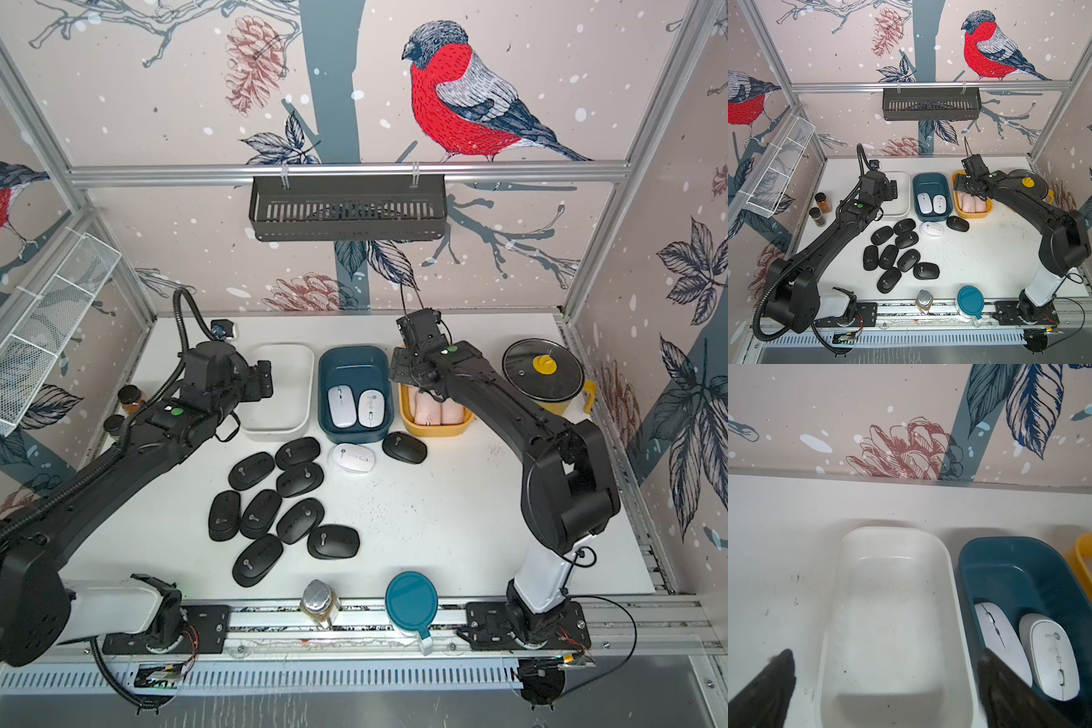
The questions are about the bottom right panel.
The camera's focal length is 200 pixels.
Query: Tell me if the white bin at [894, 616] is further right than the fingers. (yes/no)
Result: Yes
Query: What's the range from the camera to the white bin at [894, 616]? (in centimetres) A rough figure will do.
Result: 30 cm
